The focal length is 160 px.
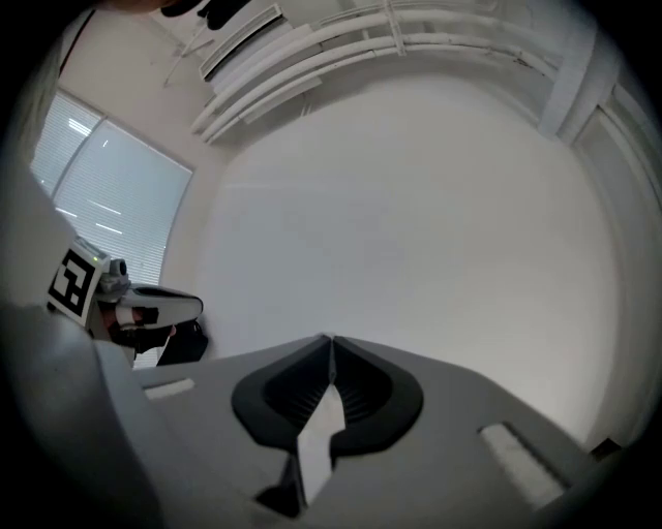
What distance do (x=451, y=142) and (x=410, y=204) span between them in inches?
16.39

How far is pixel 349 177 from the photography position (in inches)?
26.50

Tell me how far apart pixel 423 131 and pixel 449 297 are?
77.2cm

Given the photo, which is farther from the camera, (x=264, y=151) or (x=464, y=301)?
(x=264, y=151)

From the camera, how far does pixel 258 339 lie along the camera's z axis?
0.679 metres

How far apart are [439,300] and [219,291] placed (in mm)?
1165

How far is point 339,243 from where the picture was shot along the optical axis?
62.0 cm

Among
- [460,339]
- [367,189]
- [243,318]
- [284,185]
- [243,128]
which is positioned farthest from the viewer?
[243,128]

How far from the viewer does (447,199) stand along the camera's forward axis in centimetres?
48.6

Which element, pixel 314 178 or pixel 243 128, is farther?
pixel 243 128

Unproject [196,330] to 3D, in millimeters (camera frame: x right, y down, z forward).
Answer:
(-970, 471, 818)

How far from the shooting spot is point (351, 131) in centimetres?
74.4

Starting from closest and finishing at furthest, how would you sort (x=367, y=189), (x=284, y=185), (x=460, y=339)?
1. (x=460, y=339)
2. (x=367, y=189)
3. (x=284, y=185)

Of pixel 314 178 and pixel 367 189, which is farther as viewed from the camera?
pixel 314 178

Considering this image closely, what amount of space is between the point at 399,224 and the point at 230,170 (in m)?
1.668

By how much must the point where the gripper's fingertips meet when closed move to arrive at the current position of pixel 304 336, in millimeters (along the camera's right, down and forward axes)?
(-121, 251, 493)

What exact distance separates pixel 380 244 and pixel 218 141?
2086mm

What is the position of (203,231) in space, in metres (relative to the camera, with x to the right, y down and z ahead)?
(-1.235, -0.284, 1.185)

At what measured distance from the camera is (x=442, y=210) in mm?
489

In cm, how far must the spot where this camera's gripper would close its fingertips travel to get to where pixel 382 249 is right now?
48.6

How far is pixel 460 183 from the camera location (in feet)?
1.553

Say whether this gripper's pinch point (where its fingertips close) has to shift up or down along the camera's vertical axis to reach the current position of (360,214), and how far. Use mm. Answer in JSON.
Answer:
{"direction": "up", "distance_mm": 247}

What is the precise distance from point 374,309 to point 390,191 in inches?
18.15

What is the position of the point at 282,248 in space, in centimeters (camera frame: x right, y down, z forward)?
(-25.7, -6.8, 73.4)

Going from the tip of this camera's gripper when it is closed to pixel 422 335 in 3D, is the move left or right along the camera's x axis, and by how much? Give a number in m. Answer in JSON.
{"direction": "right", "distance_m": 0.286}

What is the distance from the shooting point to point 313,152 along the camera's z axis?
0.814 meters

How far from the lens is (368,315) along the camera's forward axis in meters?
0.521
